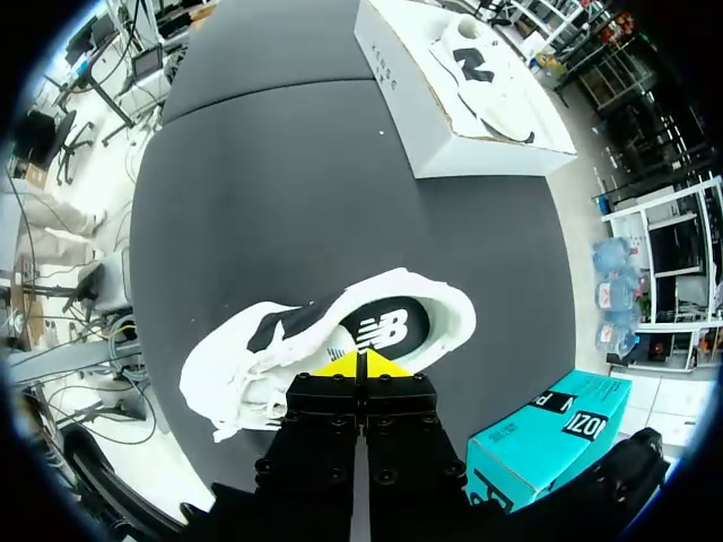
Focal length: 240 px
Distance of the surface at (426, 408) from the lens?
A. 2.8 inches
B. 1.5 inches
A.
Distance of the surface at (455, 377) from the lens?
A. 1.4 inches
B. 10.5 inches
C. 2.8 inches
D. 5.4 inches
B.
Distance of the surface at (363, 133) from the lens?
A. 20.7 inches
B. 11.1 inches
B.
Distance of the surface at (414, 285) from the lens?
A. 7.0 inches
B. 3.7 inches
A.
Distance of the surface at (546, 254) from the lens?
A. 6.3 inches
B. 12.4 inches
B.
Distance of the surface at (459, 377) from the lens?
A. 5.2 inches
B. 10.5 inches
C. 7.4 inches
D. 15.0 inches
B.
